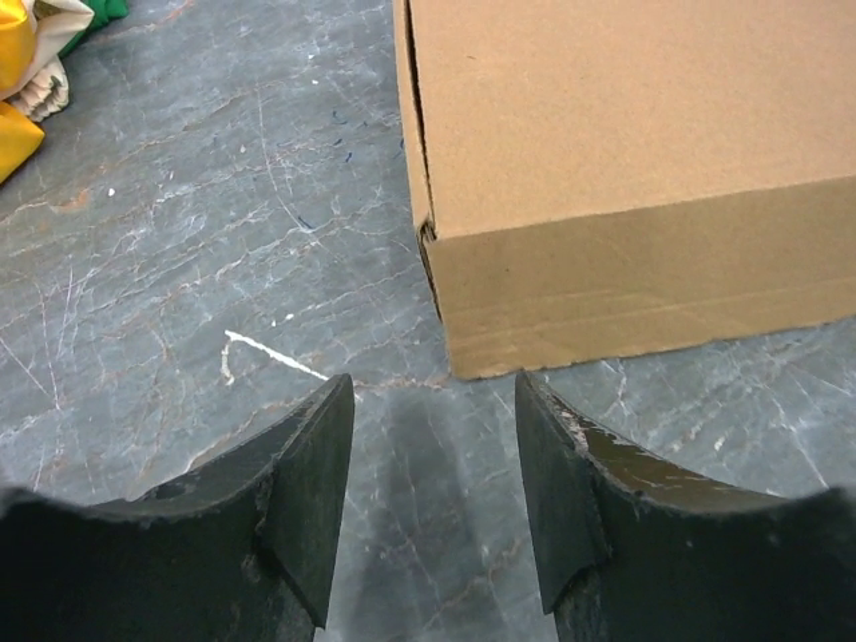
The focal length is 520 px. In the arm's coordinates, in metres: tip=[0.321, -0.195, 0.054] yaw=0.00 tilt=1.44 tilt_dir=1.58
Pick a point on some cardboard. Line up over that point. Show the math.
Cardboard: pixel (631, 170)
Spot straight below the gripper: (444, 435)
Error right in the picture ≈ 0.063 m
Error up in the picture ≈ 0.050 m
Picture right, in the arm's axes = (cos(yaw), sin(yaw)) = (cos(0.00), sin(0.00)) = (1.000, 0.000)
Picture up, in the arm's axes = (-sin(yaw), cos(yaw)) = (0.000, 1.000)
Move = error right * picture right + error up * picture up = 0.063 * (1.000, 0.000) + 0.050 * (0.000, 1.000) = (0.063, 0.050) m
New position = tip + move = (0.321, -0.195) + (0.063, 0.050) = (0.384, -0.145) m
Distance to move = sqrt(0.063^2 + 0.050^2) = 0.080 m
Already lined up (within 0.02 m)? 0.080 >= 0.02, so no
